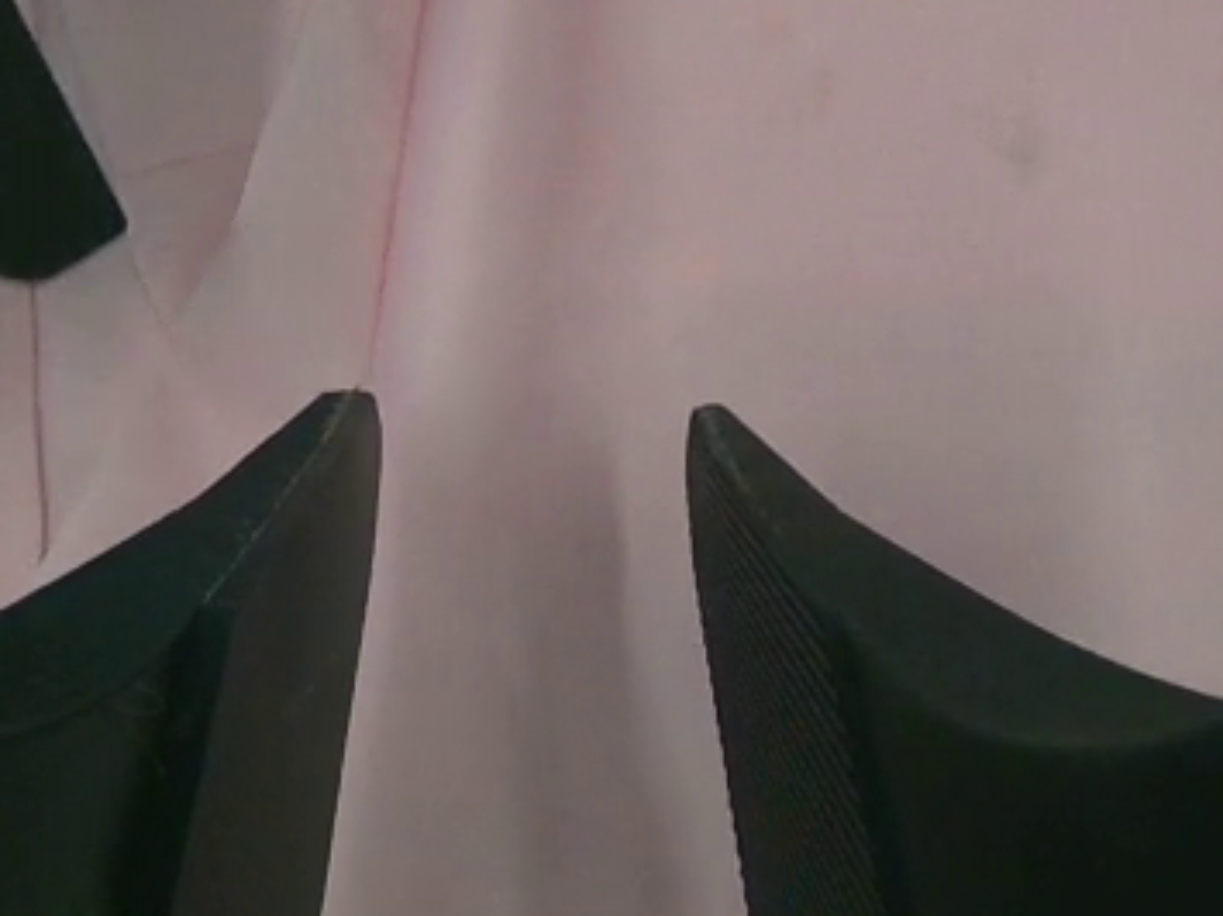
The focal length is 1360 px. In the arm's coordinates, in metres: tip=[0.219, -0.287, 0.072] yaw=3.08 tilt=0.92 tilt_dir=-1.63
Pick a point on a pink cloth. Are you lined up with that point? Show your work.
Pink cloth: pixel (893, 1)
Spot straight below the gripper: (526, 406)
Gap right in the picture ≈ 0.052 m
Gap up in the picture ≈ 0.057 m
Picture right, in the arm's axes = (cos(yaw), sin(yaw)) = (cos(3.08), sin(3.08)) = (-0.998, 0.062)
Picture up, in the arm's axes = (-sin(yaw), cos(yaw)) = (-0.062, -0.998)
Move = gap right · picture right + gap up · picture up = 0.052 · (-0.998, 0.062) + 0.057 · (-0.062, -0.998) = (-0.055, -0.054) m
New position = tip + move = (0.219, -0.287) + (-0.055, -0.054) = (0.164, -0.341) m
Distance to move = √((-0.055)² + (-0.054)²) = 0.077 m
Lined up (within 0.02 m)? 0.077 ≥ 0.02, so no
